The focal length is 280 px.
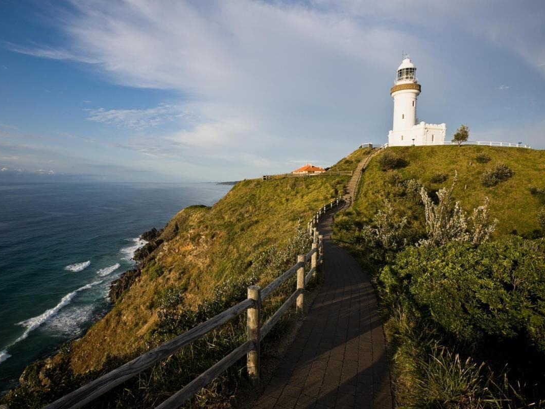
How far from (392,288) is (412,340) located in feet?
8.77

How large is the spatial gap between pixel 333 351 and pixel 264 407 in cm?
202

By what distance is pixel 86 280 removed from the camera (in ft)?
103

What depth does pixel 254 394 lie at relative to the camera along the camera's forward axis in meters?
4.13

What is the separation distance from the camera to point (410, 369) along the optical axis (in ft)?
14.9

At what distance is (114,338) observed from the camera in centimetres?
2005

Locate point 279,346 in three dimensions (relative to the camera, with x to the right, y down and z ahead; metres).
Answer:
(0.14, 2.82, 5.49)

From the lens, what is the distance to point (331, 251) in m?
15.1

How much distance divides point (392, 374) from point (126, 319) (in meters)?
22.7

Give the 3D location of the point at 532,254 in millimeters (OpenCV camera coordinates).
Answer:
(5304, 1030, 5731)

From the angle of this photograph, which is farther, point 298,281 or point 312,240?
point 312,240

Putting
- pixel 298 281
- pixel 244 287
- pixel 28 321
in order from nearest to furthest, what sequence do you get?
pixel 298 281
pixel 244 287
pixel 28 321

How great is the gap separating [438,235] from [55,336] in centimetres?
2738

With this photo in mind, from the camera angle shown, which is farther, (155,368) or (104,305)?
(104,305)

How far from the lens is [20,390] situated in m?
4.36

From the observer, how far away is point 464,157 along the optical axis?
41295 mm

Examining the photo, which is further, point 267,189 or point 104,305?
point 267,189

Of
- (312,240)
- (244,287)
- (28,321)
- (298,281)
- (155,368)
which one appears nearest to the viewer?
(155,368)

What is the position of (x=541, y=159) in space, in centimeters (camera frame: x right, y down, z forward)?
(3648, -603, 3817)

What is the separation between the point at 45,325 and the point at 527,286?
1187 inches

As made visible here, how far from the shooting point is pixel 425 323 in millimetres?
6089

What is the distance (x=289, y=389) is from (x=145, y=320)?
20464mm

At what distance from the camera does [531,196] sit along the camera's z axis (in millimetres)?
30869
